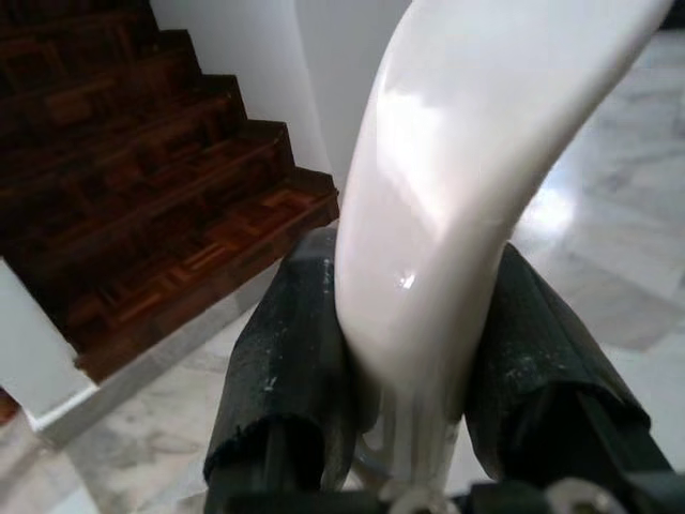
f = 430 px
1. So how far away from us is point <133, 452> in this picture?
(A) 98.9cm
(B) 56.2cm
A
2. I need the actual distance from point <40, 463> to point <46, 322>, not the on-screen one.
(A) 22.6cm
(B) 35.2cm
B
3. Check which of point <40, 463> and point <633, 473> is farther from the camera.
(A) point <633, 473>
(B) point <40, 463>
B
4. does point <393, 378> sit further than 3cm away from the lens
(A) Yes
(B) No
A
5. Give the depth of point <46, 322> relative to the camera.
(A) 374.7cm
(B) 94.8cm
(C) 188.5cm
B
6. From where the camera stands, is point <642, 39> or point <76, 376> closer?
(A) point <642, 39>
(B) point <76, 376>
A
